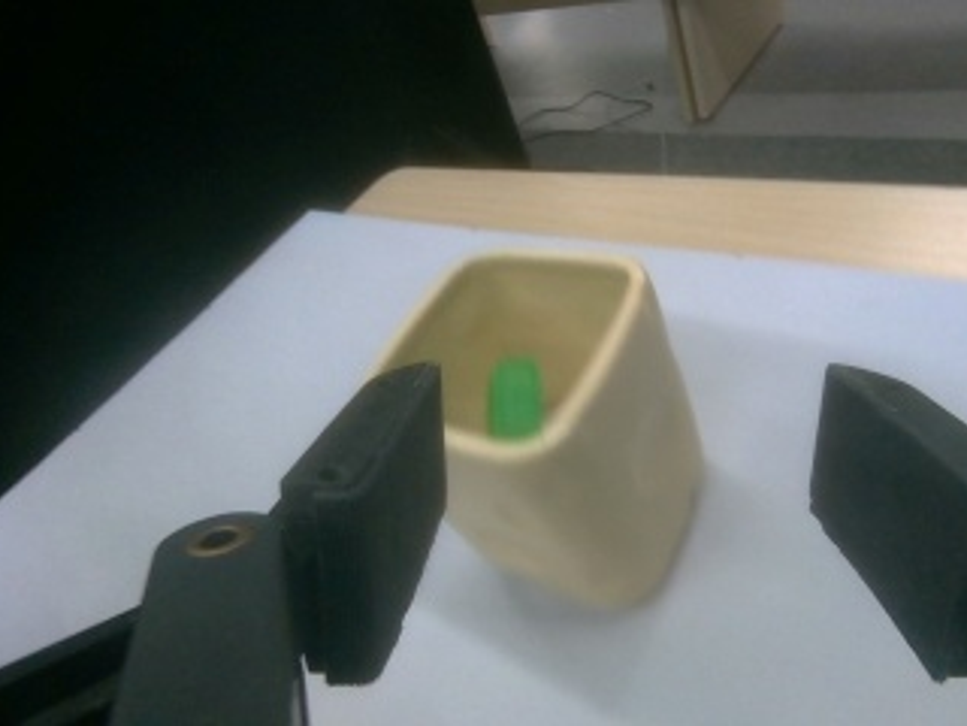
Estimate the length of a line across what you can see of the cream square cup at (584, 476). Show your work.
Physical size ≈ 13.8 cm
Opposite edges: (480, 254), (641, 597)
Size in pixels = √((641 - 480)² + (597 - 254)²) = 379 px
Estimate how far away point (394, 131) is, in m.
1.237
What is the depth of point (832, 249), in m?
0.378
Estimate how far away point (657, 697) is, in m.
0.230
